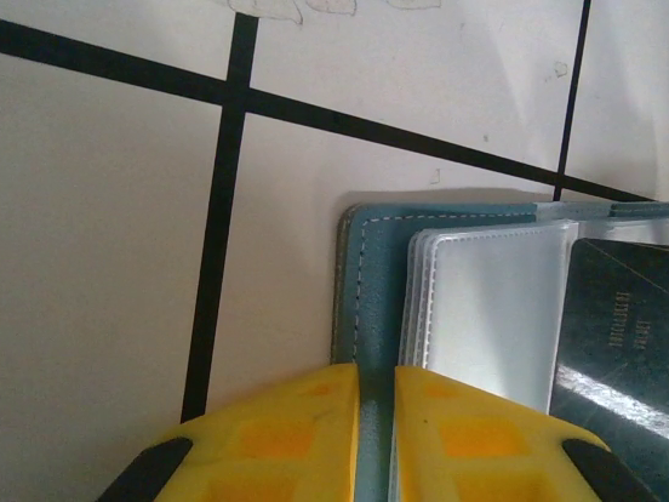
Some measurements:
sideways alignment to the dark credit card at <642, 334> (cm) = right by 7.1
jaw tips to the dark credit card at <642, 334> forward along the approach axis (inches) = 1.2
